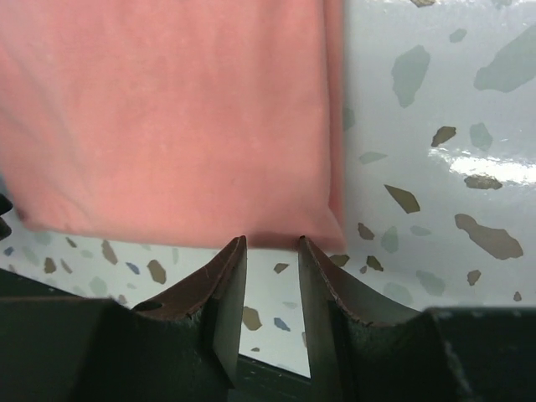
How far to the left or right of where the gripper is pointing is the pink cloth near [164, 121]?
52 mm left or so.
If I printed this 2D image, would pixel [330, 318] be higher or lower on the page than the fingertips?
Pixel [330, 318] is lower in the 2D image.
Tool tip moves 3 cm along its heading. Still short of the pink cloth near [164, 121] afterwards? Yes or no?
yes
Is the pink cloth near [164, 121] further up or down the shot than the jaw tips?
In the shot, the pink cloth near [164, 121] appears further up.
